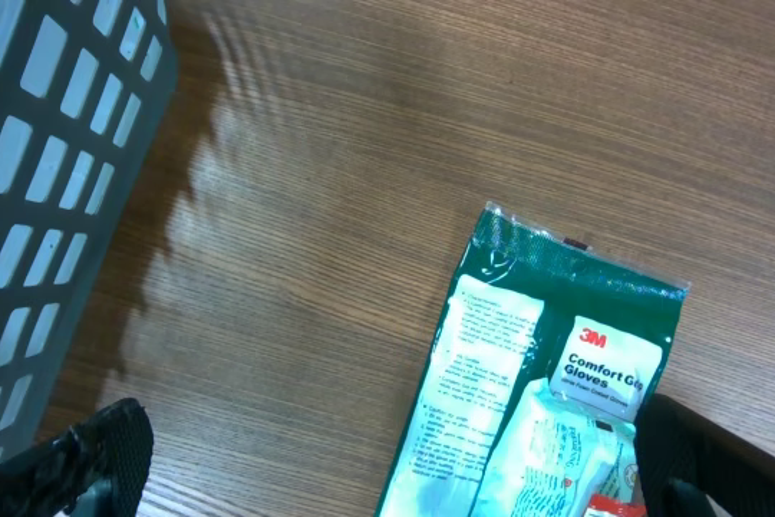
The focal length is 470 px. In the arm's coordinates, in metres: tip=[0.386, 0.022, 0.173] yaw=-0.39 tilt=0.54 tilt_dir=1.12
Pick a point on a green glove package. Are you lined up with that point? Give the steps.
Green glove package: at (557, 323)
Going straight down, the gripper lands at: (381, 342)
Error right in the picture ≈ 0.102 m
Error up in the picture ≈ 0.012 m
Picture right, in the arm's axes = (cos(yaw), sin(yaw)) = (cos(-0.39), sin(-0.39)) = (0.925, -0.380)
Picture up, in the arm's axes = (-sin(yaw), cos(yaw)) = (0.380, 0.925)
Move = error right × picture right + error up × picture up = 0.102 × (0.925, -0.380) + 0.012 × (0.380, 0.925) = (0.099, -0.028) m
Goal = tip + move = (0.386, 0.022) + (0.099, -0.028) = (0.485, -0.006) m
Distance to move = √(0.099² + (-0.028)²) = 0.103 m
Lined up (within 0.02 m)? 0.103 ≥ 0.02, so no
